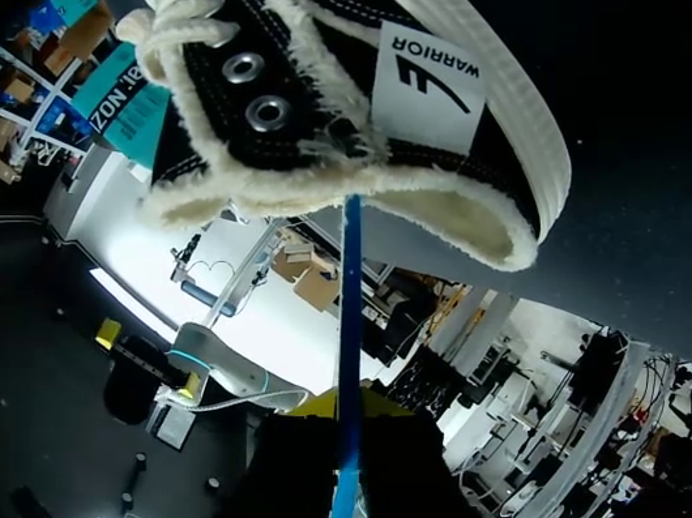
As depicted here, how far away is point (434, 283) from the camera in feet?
8.981

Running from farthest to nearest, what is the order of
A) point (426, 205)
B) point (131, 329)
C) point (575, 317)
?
point (131, 329), point (575, 317), point (426, 205)

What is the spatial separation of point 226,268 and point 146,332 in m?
1.361

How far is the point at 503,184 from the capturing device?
79 mm

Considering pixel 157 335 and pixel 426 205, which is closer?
pixel 426 205

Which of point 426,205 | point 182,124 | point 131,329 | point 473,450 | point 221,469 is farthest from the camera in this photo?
point 473,450

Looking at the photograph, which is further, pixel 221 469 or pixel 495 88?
pixel 221 469

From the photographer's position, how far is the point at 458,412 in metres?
3.492

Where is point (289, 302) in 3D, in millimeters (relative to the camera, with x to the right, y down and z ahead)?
(-684, 514, 3229)

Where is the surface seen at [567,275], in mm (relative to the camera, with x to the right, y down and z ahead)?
(161, 8, 152)

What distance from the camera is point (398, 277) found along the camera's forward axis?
8.015 feet

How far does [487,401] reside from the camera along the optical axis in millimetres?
3390

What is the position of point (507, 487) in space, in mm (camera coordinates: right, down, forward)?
(2610, 3532, 2623)

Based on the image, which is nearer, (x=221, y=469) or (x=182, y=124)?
(x=182, y=124)

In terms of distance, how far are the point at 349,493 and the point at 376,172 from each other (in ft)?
0.332

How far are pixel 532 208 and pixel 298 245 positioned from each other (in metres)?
1.495

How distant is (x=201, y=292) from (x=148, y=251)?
1.982 metres

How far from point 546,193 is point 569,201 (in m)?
0.041

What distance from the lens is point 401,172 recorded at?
0.222ft

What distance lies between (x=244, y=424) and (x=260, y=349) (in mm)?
1110

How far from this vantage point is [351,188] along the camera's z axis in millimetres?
65

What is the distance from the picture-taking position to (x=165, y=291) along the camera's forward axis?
9.564 ft

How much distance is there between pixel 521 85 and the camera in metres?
0.070
